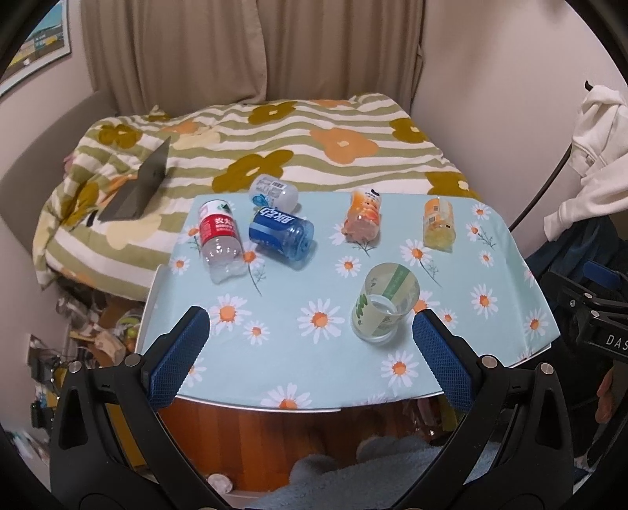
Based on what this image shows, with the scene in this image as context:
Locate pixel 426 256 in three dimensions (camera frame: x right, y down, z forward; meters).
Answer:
(0.201, 0.029, 0.394)

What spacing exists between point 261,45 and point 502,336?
4.978 ft

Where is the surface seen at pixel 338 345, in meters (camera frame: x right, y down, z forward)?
(0.035, 0.140, 0.299)

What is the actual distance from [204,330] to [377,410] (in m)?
0.999

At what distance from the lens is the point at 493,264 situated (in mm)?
381

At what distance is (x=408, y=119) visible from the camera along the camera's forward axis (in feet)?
3.590

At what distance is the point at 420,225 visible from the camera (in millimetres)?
441

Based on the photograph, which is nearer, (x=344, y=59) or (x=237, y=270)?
(x=237, y=270)

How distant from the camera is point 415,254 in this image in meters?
0.396

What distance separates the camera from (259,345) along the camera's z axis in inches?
11.67

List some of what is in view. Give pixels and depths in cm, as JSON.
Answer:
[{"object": "bed", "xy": [275, 149], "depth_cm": 88.6}, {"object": "laptop", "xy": [141, 184], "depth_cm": 63.7}, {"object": "daisy tablecloth", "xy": [314, 353], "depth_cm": 29.2}]

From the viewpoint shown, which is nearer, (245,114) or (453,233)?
(453,233)

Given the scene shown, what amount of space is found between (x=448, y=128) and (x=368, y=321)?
3.996 feet

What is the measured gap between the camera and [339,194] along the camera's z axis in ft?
1.597

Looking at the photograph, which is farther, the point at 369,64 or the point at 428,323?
the point at 369,64

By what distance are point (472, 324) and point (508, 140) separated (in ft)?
2.634

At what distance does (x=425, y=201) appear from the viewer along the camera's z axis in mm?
486

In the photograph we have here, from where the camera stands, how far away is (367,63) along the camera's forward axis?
1.254 metres
